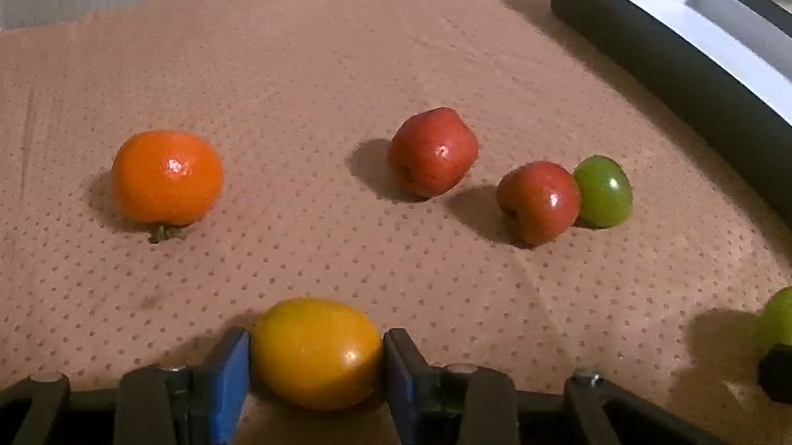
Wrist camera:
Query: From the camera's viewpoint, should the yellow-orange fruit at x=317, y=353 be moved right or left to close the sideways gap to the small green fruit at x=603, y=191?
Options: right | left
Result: right
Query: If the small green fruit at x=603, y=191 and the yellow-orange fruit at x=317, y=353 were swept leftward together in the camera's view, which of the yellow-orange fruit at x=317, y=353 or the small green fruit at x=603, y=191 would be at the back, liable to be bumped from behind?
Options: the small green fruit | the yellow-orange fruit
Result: the small green fruit
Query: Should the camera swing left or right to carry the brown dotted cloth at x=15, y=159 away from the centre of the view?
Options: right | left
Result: right
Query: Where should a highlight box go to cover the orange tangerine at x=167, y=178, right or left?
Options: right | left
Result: left
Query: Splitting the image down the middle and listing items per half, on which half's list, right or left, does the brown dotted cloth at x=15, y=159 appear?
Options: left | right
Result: left
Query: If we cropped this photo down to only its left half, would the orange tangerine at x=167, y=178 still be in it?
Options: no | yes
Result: yes
